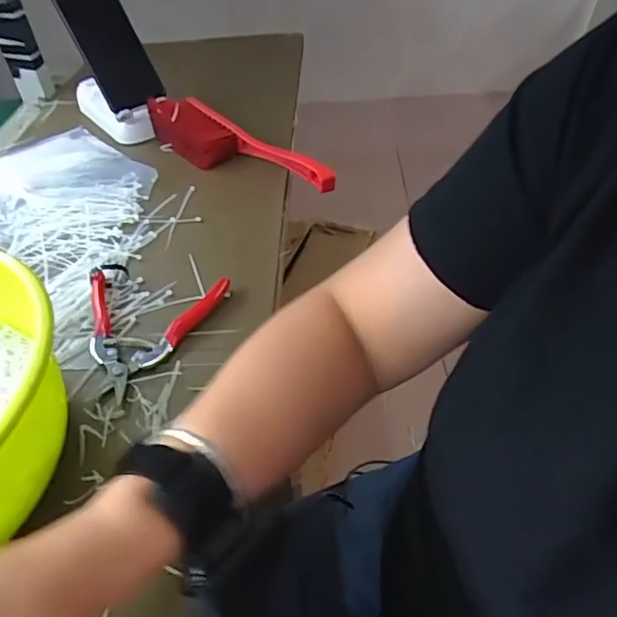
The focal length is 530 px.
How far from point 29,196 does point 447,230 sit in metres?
0.531

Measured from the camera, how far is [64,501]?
14.38 inches

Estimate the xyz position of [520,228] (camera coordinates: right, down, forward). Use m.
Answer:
(0.102, -0.038, 0.257)

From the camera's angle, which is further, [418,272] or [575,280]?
[418,272]

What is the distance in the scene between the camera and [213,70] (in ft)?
3.870

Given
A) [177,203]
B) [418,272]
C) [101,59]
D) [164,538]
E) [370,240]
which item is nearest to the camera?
[164,538]

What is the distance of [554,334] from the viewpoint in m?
0.226

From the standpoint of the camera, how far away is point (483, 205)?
0.905 feet

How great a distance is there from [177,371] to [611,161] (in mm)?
336

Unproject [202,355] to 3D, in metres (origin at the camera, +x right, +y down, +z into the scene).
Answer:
(-0.090, 0.040, 0.453)

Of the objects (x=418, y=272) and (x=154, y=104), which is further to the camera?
(x=154, y=104)

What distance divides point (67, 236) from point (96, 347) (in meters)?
0.185

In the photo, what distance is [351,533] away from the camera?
56.2cm

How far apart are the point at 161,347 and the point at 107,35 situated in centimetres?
54.6

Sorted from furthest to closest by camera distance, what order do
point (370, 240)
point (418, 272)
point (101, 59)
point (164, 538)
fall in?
point (370, 240) → point (101, 59) → point (418, 272) → point (164, 538)

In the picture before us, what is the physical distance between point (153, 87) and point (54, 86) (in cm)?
16.9

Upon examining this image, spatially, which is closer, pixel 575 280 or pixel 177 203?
pixel 575 280

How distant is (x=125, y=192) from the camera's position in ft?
2.075

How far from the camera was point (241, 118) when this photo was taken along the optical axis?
4.590 ft

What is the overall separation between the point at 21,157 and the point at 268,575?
0.569 metres

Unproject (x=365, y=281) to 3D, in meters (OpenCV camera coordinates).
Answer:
(0.034, -0.016, 0.323)

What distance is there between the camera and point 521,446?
0.238 meters

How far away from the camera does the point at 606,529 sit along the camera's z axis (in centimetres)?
21.2
